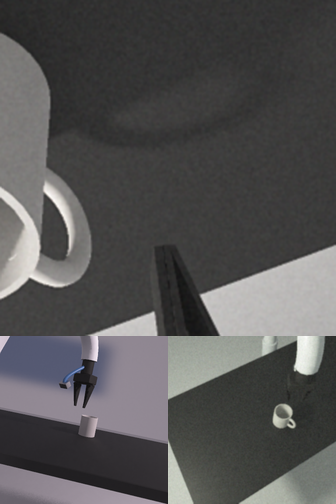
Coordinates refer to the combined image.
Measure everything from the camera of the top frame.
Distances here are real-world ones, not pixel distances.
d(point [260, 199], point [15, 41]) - 16.0 centimetres
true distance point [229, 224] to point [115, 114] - 10.4 centimetres
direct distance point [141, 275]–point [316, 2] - 19.0 centimetres
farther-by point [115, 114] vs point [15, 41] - 3.3 centimetres
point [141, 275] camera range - 31.8 centimetres
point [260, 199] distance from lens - 28.6 centimetres
